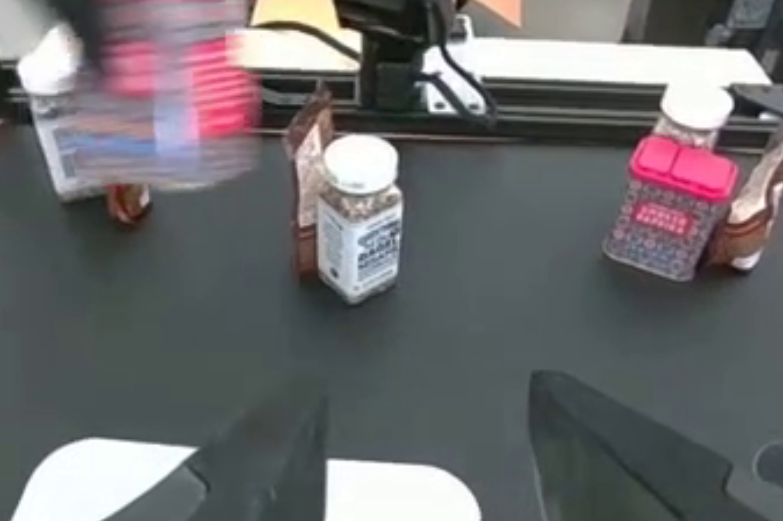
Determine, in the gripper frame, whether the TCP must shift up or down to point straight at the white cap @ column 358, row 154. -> Down
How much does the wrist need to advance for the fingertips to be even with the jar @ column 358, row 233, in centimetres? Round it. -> 35 centimetres
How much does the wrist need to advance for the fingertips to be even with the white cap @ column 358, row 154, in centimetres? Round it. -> 36 centimetres
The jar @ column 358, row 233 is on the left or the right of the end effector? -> Left
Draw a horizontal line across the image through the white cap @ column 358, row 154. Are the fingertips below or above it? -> Below
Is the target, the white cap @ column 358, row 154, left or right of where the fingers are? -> Left
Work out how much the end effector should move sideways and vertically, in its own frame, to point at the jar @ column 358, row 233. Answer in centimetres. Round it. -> 1 centimetre to the left; 9 centimetres down
